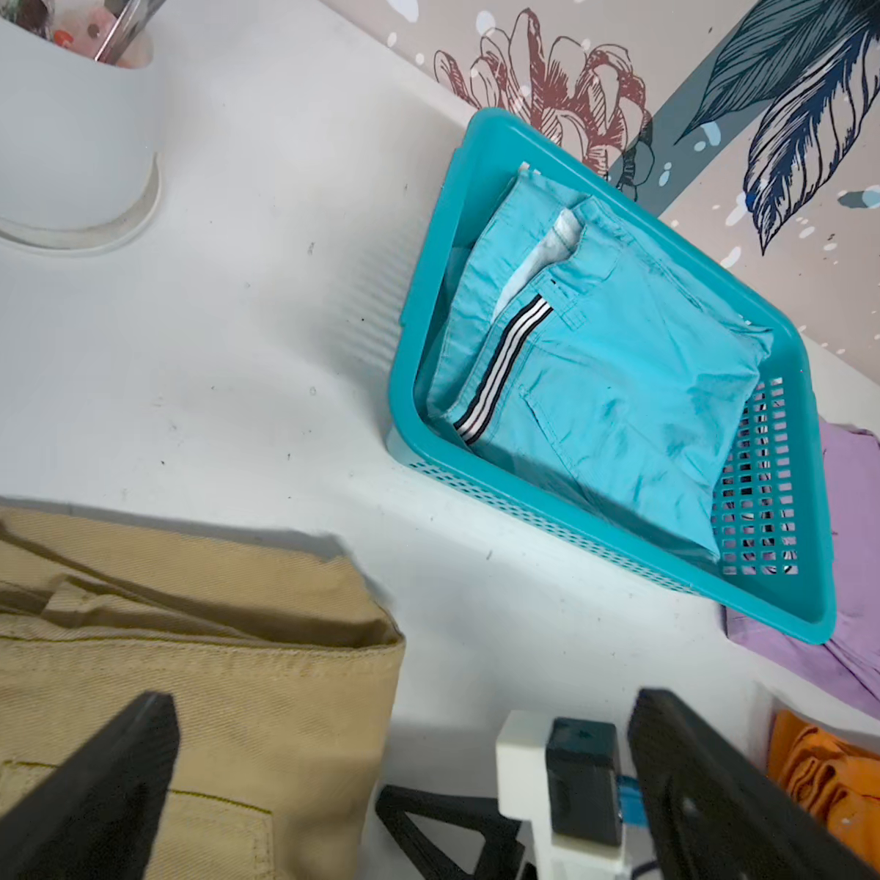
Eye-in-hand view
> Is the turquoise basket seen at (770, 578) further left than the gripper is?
no
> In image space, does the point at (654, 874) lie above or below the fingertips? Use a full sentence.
The point at (654, 874) appears below the fingertips in the photo.
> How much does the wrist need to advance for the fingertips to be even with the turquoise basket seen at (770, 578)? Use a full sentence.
Along the gripper's pointing direction, the turquoise basket seen at (770, 578) lies ahead of the fingertips by 0.217 metres.
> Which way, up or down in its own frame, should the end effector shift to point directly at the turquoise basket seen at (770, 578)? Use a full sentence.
In the tool frame, the vertical direction toward the turquoise basket seen at (770, 578) is down.
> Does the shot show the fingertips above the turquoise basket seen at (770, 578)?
No.
